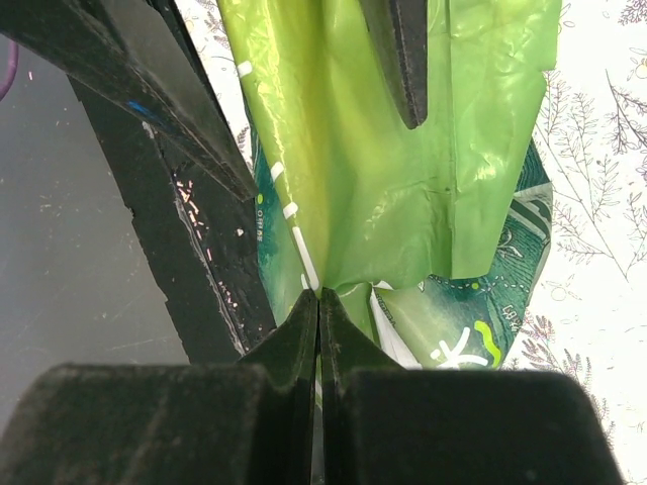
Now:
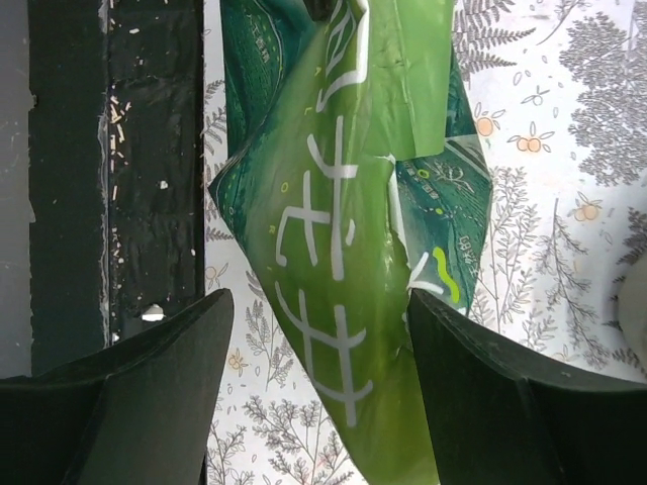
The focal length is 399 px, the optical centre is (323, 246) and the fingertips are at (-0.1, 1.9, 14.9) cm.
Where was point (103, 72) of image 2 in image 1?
[163, 167]
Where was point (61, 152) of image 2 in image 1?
[162, 241]
